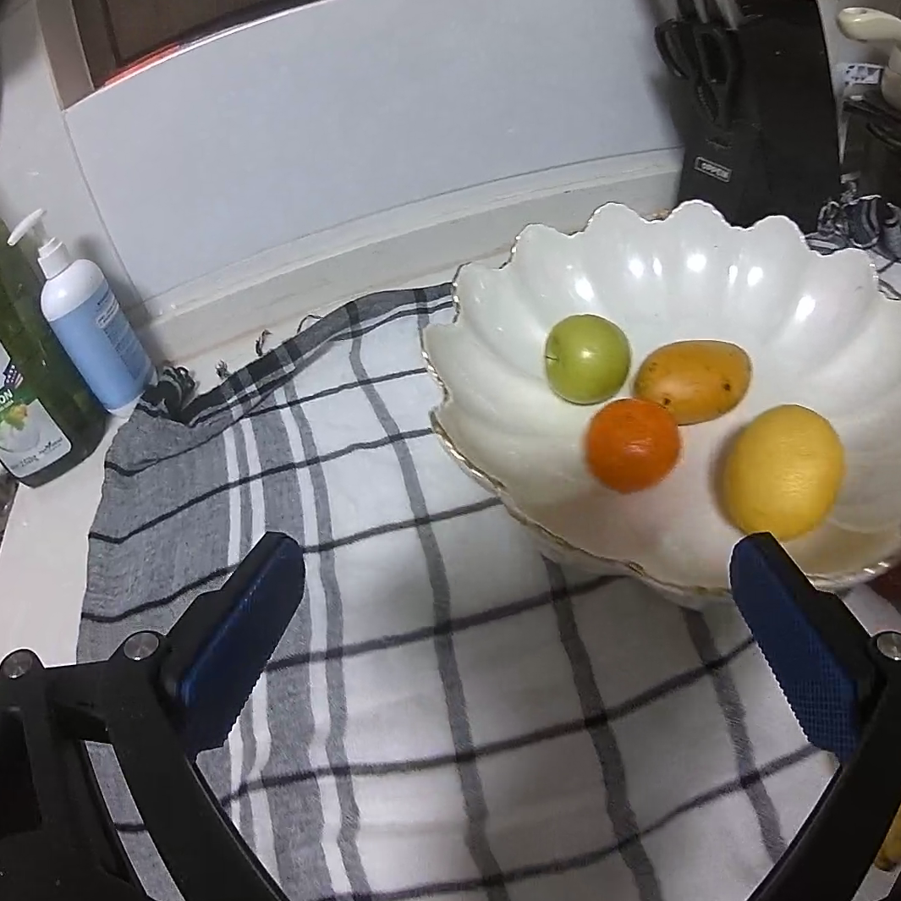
Operator: In this photo, which way must the lemon travel vertically to reach the black knife block near (760, 101): up or down?
Robot: Up.
Operator: quick depth q: does the black knife block near (760, 101) need to go farther from the cam or closer to the cam to get to the lemon?
Robot: Closer.
Operator: What should the robot do to move the white scalloped bowl near (701, 287) to where the green apple near (586, 358) is? Give the distances along the camera's left/right, up/down and forward/back.
Robot: 9.2 centimetres left, 5.4 centimetres down, 7.0 centimetres back.
Operator: Moving the lemon toward the green apple: is that a move to the left or to the right in this view?
Robot: Left.
Operator: Estimate the width of the mango: is it above 2.1 centimetres?
Robot: Yes.
